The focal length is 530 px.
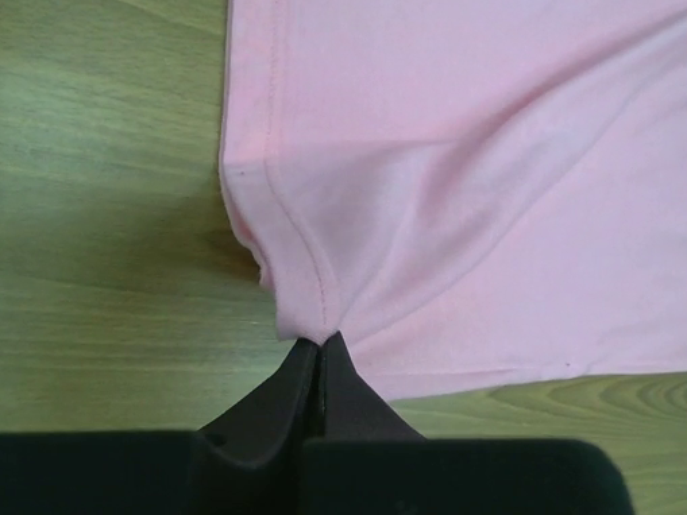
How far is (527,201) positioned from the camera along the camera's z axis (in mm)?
277

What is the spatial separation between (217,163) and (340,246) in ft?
0.199

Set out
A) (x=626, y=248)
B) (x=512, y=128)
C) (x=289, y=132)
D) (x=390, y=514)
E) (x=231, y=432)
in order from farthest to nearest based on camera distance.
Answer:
(x=626, y=248)
(x=512, y=128)
(x=289, y=132)
(x=231, y=432)
(x=390, y=514)

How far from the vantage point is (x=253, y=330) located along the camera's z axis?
230 mm

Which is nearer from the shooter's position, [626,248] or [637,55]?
[637,55]

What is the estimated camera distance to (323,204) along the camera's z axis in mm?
227

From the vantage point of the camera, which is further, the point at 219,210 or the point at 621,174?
the point at 621,174

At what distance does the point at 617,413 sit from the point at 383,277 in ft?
0.693

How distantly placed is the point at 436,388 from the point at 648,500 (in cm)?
22.0

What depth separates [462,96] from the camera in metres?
0.259

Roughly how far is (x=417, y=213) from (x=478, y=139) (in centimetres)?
5.1

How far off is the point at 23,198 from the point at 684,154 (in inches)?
14.32

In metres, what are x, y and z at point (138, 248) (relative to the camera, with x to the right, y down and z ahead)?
(-0.080, -0.003, 0.206)

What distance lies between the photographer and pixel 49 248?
193 millimetres

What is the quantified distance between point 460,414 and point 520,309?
0.066 metres

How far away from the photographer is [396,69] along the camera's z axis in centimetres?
24.3

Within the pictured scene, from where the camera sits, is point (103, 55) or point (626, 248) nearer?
point (103, 55)

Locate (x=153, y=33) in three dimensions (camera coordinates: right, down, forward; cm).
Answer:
(-7.2, -8.4, 20.1)

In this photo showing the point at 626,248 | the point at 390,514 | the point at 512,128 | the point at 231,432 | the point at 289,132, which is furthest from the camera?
the point at 626,248

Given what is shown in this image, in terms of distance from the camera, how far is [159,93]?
204 mm

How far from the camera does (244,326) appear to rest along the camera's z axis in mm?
228

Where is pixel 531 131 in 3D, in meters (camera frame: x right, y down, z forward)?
(0.095, -0.064, 0.270)

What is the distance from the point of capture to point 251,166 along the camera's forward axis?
8.64 inches
